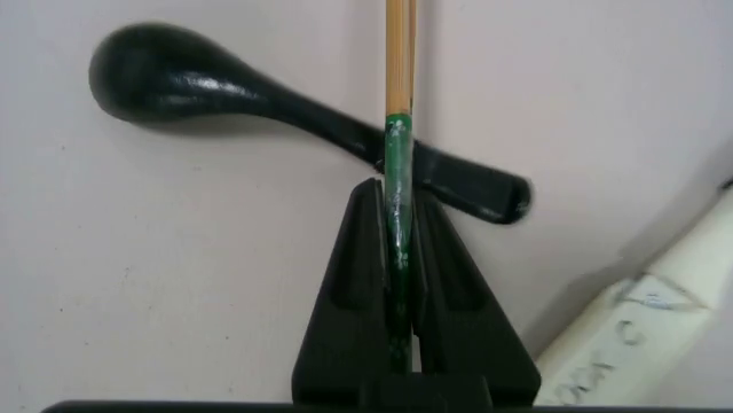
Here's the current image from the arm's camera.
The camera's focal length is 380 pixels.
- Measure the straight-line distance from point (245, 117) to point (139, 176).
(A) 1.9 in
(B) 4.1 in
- A
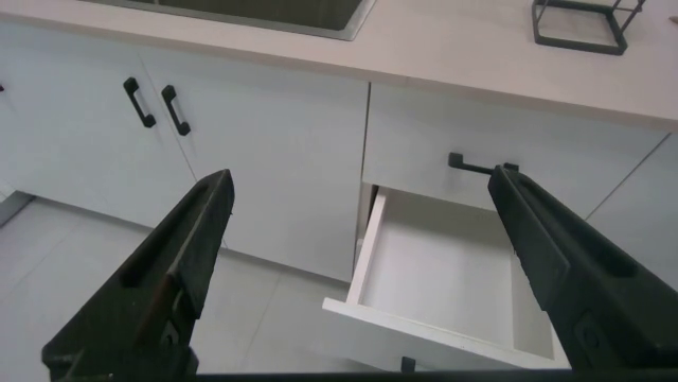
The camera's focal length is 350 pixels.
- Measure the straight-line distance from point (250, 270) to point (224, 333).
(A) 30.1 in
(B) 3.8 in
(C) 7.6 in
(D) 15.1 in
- C
